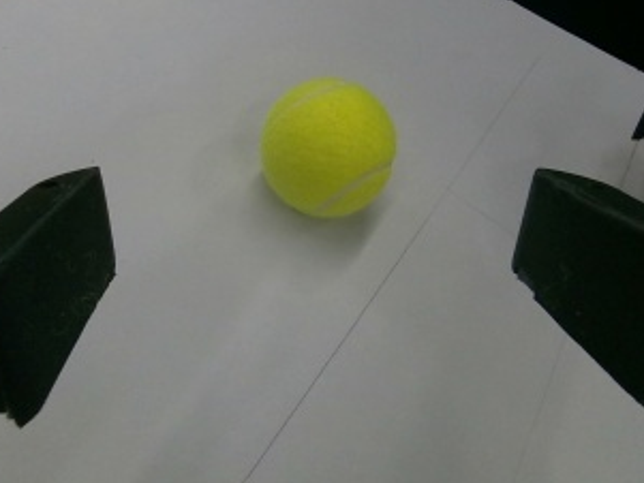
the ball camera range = 20 centimeters
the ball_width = 6 centimeters
